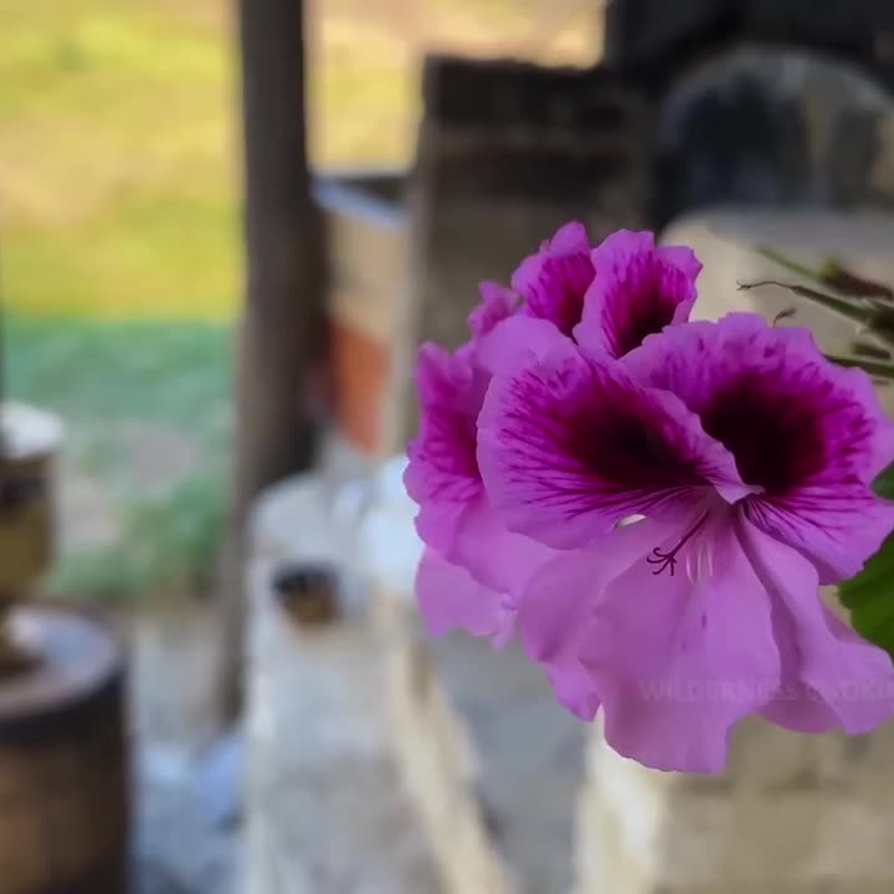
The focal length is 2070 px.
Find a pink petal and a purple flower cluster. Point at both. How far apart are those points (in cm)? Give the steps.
Pink petal: at (591, 451), depth ≈ 26.7 cm
Purple flower cluster: at (653, 502), depth ≈ 27.2 cm
Offset across the image ≈ 1.1 cm
Depth offset = 27.2 − 26.7 = 0.5 cm
Straight-line distance = √(offset across the image² + depth offset²) = √(1.1² + 0.5²) = 1.2 cm
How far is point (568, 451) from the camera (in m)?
0.27
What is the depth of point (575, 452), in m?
0.27
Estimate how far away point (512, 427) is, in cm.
26.7
